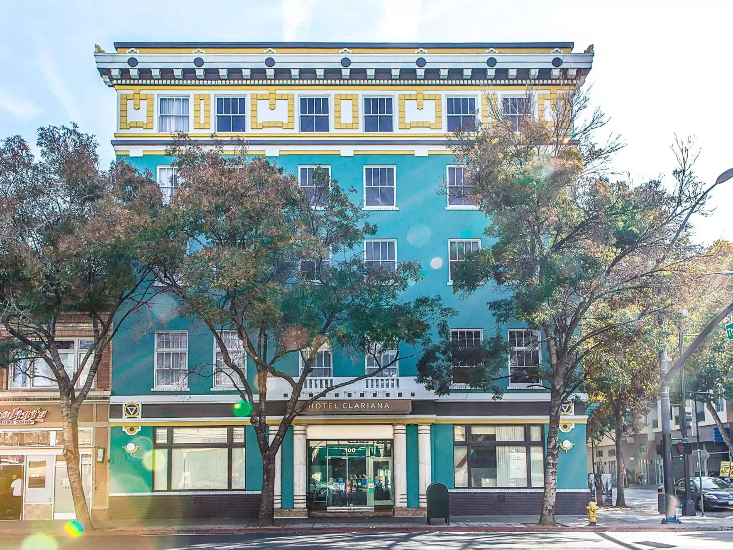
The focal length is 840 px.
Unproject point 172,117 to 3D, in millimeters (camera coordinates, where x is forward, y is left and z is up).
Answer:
(33897, 7886, 6393)

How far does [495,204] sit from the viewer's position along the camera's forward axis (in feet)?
88.6

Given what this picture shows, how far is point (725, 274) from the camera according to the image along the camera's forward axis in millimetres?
27744

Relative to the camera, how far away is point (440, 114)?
34.3 metres

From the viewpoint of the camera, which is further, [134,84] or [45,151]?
[134,84]

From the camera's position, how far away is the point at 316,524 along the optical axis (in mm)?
28849

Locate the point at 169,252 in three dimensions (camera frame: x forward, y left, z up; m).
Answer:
(25.13, 5.93, 0.69)

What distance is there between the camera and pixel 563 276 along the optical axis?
25.4m

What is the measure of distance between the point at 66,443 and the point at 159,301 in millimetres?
7194

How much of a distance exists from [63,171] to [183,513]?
526 inches

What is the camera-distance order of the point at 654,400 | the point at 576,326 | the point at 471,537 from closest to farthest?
the point at 471,537 → the point at 576,326 → the point at 654,400

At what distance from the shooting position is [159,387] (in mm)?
31896

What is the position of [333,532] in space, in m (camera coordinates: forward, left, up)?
(26.66, 1.04, -8.18)

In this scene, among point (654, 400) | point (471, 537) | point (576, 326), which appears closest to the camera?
point (471, 537)

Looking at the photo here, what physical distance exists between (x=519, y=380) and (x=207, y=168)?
46.8 ft

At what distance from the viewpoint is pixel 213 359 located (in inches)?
1273

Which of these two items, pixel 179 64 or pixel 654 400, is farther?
pixel 654 400

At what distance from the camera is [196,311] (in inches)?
991

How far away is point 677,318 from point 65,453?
20745 mm

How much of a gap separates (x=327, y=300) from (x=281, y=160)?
957 centimetres

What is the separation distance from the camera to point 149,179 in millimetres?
28390

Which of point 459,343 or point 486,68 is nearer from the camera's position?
point 459,343

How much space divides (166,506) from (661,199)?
20612mm
